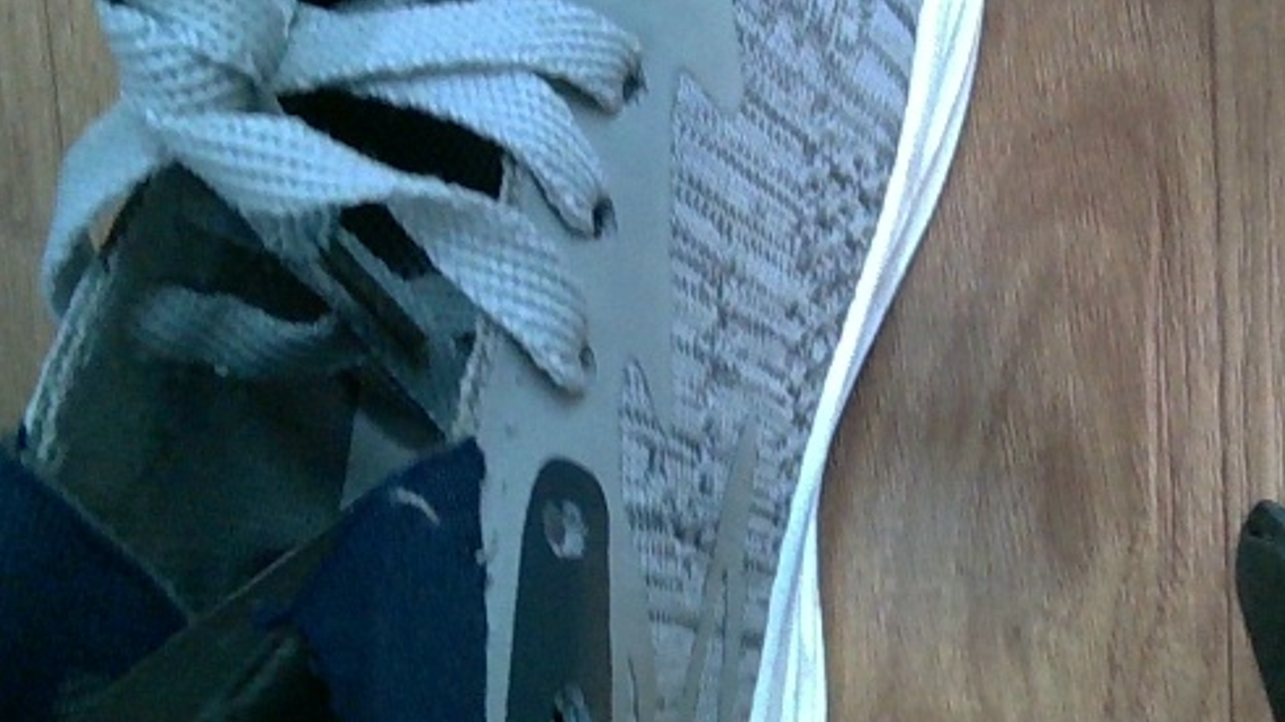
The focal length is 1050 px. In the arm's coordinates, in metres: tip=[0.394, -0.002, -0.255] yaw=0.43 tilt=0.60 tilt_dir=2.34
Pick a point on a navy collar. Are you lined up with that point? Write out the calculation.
Navy collar: at (399, 650)
Where the gripper would land if lowered straight down: (879, 453)
Error right in the picture ≈ -0.022 m
Error up in the picture ≈ -0.003 m
Picture right, in the arm's axes = (cos(yaw), sin(yaw)) = (cos(0.43), sin(0.43)) = (0.909, 0.417)
Picture up, in the arm's axes = (-sin(yaw), cos(yaw)) = (-0.417, 0.909)
Move = error right * picture right + error up * picture up = -0.022 * (0.909, 0.417) + (-0.003) * (-0.417, 0.909) = (-0.019, -0.012) m
Goal = tip + move = (0.394, -0.002) + (-0.019, -0.012) = (0.375, -0.014) m
Distance to move = sqrt((-0.019)^2 + (-0.012)^2) = 0.022 m
Lined up (within 0.02 m)? 0.022 >= 0.02, so no
